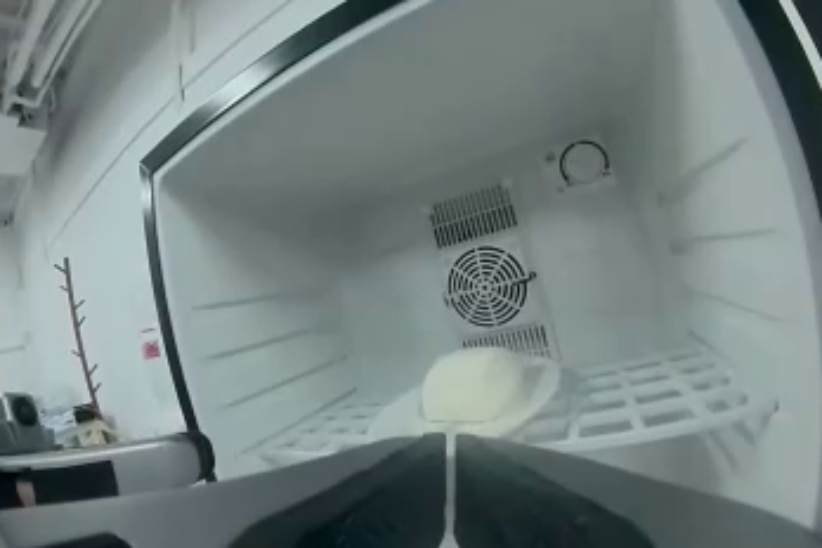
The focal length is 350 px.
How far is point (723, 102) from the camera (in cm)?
13.0
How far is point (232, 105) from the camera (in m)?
0.191
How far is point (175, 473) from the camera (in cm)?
13.2
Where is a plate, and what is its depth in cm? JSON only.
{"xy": [537, 395], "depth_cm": 21.8}
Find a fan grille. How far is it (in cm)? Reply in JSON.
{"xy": [483, 284], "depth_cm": 34.6}
